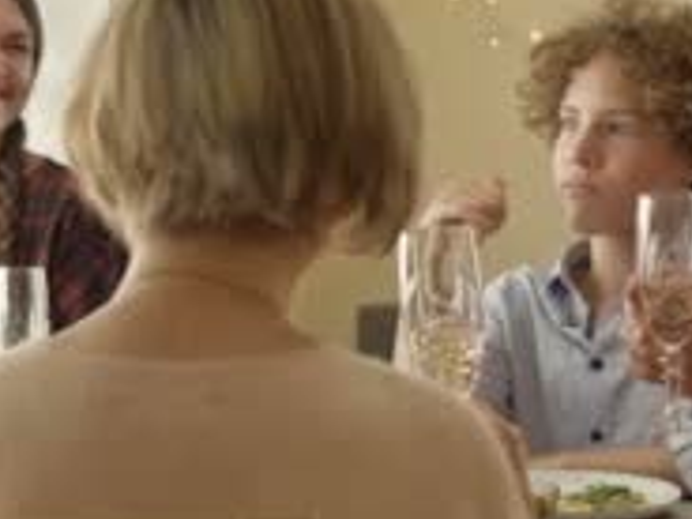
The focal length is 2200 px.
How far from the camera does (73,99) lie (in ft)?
4.50

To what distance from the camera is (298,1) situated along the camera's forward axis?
4.27 feet

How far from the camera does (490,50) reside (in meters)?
5.06

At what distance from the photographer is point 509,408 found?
2919 millimetres

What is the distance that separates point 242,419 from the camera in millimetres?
1212

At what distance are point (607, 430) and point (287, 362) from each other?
1.64 m

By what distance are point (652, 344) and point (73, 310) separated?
1.40 meters

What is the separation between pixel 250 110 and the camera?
1289 millimetres

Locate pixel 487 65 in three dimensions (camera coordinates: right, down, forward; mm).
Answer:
(323, -442, 5068)

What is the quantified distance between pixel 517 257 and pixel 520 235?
0.05 metres

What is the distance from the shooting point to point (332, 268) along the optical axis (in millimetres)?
5126

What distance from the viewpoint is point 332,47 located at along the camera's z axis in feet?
4.29

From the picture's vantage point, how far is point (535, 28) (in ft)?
16.4

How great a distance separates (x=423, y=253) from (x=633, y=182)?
2.97ft

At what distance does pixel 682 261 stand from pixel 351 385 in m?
0.89

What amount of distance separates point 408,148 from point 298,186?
9cm

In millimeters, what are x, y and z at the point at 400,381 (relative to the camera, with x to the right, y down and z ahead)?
(31, 70, 1268)

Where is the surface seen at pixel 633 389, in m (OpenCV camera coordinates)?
(0.37, 0.17, 2.81)
